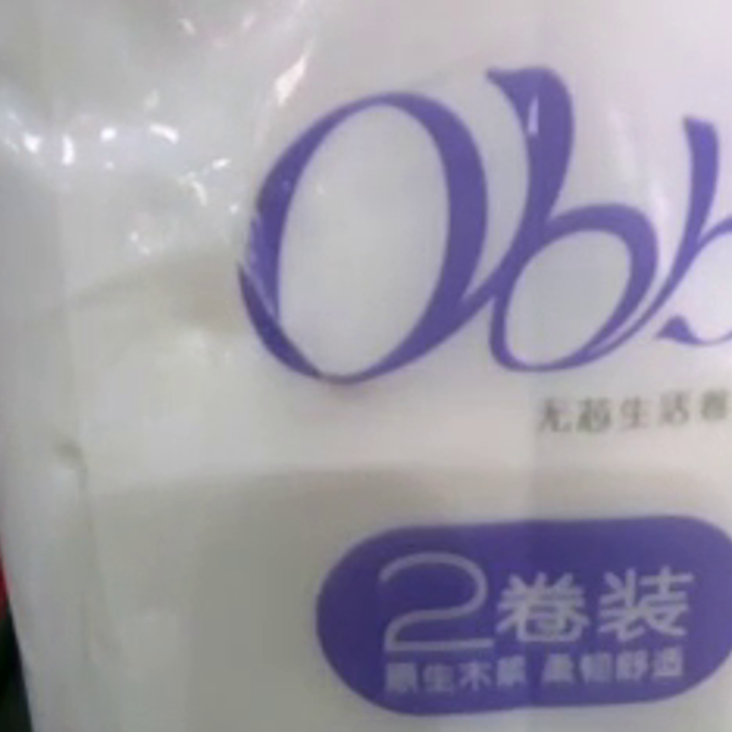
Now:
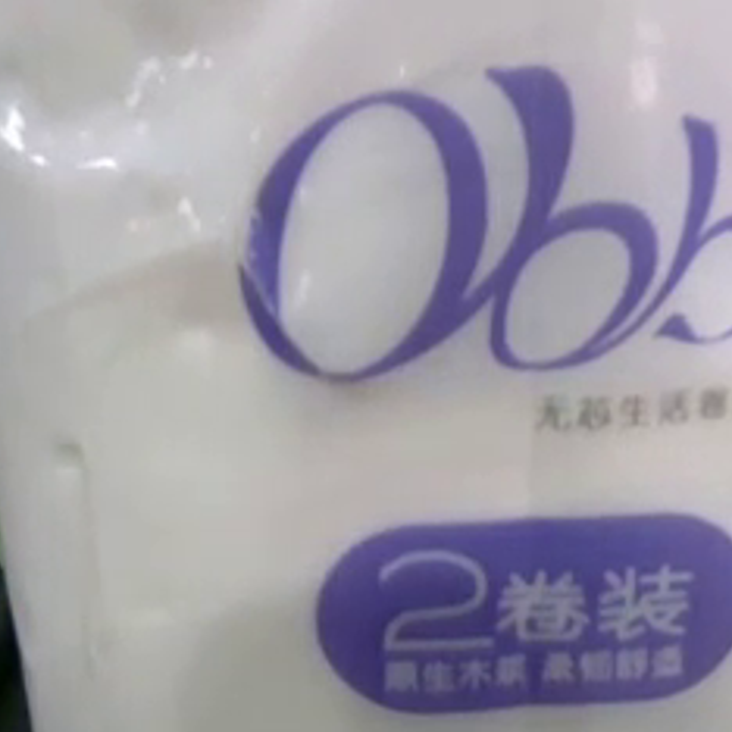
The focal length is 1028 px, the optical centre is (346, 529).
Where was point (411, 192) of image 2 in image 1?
moved
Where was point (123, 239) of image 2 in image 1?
moved
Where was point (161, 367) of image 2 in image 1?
moved
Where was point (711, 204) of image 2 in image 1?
moved
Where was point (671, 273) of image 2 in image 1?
moved
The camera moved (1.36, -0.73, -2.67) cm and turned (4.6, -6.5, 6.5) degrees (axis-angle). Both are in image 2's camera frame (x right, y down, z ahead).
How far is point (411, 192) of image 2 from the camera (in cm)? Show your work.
In image 1: it moved, so can't triangulate
Depth by eye ~ 6.0 cm
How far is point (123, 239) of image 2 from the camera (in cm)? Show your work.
In image 1: it moved, so can't triangulate
Depth by eye ~ 6.3 cm
